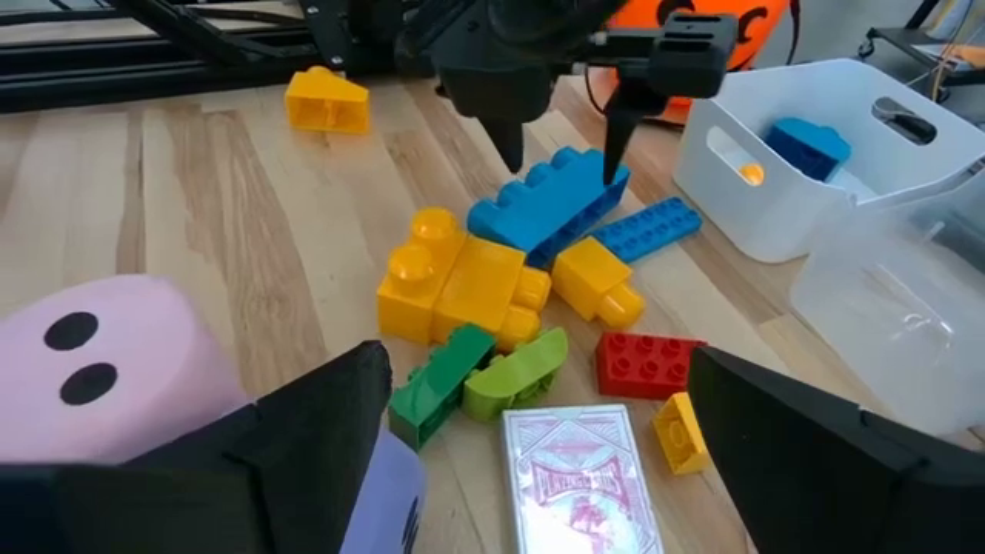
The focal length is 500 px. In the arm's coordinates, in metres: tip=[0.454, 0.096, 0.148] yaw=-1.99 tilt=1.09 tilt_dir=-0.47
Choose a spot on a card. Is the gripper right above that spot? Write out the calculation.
Card: pixel (577, 453)
Going straight down, the gripper lands at: (484, 553)
Error right in the picture: about 0.044 m
Error up in the picture: about 0.041 m
Picture right, in the arm's axes = (cos(yaw), sin(yaw)) = (cos(-1.99), sin(-1.99)) = (-0.407, -0.913)
Picture up, in the arm's axes = (-sin(yaw), cos(yaw)) = (0.913, -0.407)
Move = error right * picture right + error up * picture up = 0.044 * (-0.407, -0.913) + 0.041 * (0.913, -0.407) = (0.020, -0.057) m
Goal = tip + move = (0.454, 0.096) + (0.020, -0.057) = (0.474, 0.039) m
Length of the move = sqrt(0.020^2 + (-0.057)^2) = 0.060 m
Lined up (within 0.02 m)? 0.060 >= 0.02, so no
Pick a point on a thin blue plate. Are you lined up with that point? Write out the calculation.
Thin blue plate: pixel (639, 231)
Going straight down, the gripper lands at: (484, 553)
Error right in the picture: about 0.110 m
Error up in the picture: about 0.212 m
Picture right, in the arm's axes = (cos(yaw), sin(yaw)) = (cos(-1.99), sin(-1.99)) = (-0.407, -0.913)
Picture up, in the arm's axes = (-sin(yaw), cos(yaw)) = (0.913, -0.407)
Move = error right * picture right + error up * picture up = 0.110 * (-0.407, -0.913) + 0.212 * (0.913, -0.407) = (0.149, -0.187) m
Goal = tip + move = (0.454, 0.096) + (0.149, -0.187) = (0.603, -0.091) m
Length of the move = sqrt(0.149^2 + (-0.187)^2) = 0.239 m
Lined up (within 0.02 m)? 0.239 >= 0.02, so no
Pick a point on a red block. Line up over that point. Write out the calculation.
Red block: pixel (647, 362)
Going straight down, the gripper lands at: (484, 553)
Error right in the picture: about 0.089 m
Error up in the picture: about 0.095 m
Picture right, in the arm's axes = (cos(yaw), sin(yaw)) = (cos(-1.99), sin(-1.99)) = (-0.407, -0.913)
Picture up, in the arm's axes = (-sin(yaw), cos(yaw)) = (0.913, -0.407)
Move = error right * picture right + error up * picture up = 0.089 * (-0.407, -0.913) + 0.095 * (0.913, -0.407) = (0.051, -0.120) m
Goal = tip + move = (0.454, 0.096) + (0.051, -0.120) = (0.505, -0.024) m
Length of the move = sqrt(0.051^2 + (-0.120)^2) = 0.130 m
Lined up to begin with (within 0.02 m)? 0.130 >= 0.02, so no
